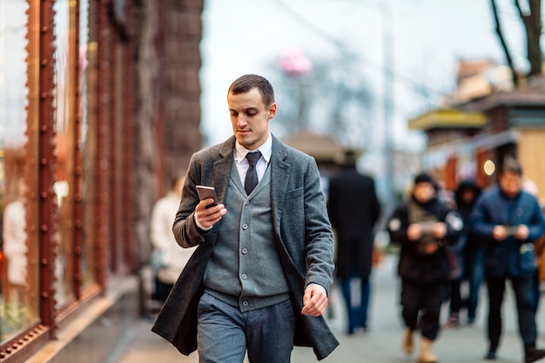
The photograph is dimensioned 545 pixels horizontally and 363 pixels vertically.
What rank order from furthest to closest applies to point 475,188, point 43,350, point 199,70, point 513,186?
point 199,70
point 475,188
point 513,186
point 43,350

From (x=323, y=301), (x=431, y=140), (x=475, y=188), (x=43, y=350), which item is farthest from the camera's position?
(x=431, y=140)

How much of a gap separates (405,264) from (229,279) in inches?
301

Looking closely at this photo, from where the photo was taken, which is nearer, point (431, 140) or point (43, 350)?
point (43, 350)

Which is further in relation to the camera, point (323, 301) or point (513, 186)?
point (513, 186)

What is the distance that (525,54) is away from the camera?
13643 millimetres

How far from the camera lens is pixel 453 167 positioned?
37648 millimetres

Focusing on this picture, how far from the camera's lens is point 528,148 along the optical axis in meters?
28.1

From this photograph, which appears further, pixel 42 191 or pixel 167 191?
pixel 167 191

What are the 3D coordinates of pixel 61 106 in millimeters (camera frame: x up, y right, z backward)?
(618, -1742, -12534)

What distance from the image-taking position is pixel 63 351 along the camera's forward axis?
33.2ft

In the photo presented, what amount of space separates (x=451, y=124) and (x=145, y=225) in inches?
945

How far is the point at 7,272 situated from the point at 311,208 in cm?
351

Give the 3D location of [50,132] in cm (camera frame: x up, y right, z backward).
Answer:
(33, -153, -1043)

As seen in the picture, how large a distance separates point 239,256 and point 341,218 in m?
11.2

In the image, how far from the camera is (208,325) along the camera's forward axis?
7.01 metres

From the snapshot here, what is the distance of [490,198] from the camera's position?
1441cm

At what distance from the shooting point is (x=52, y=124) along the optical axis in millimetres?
10580

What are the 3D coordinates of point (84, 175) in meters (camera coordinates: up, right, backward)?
(0.06, -1.75, -14.14)

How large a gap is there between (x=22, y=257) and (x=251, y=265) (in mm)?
3640

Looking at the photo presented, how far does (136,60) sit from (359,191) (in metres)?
3.51

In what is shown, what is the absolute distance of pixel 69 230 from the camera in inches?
517

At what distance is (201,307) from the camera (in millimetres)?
7105
